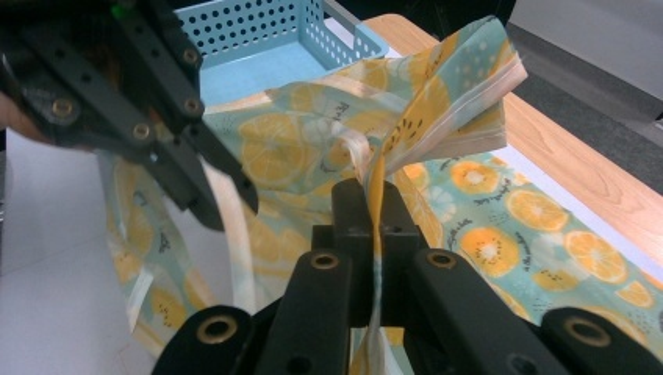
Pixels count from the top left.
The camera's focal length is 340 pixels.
Input: Distance of the surface at (376, 252) from the lens?
A. 7.8 cm
B. 4.2 cm
Output: A.
Input: Checking: how far is the surface at (610, 71) from my camera right now?
A. 136.2 cm
B. 93.8 cm
Output: A.
Input: What's the range from the camera to the surface at (483, 239)?
A. 29.6 cm
B. 44.4 cm
Output: A.
Input: Let me know the depth of the surface at (82, 72).
A. 5.3 cm
B. 22.5 cm
C. 11.0 cm
D. 2.6 cm
Output: C.
Input: camera to the surface at (52, 238) distance pls
A. 49.9 cm
B. 31.4 cm
Output: B.
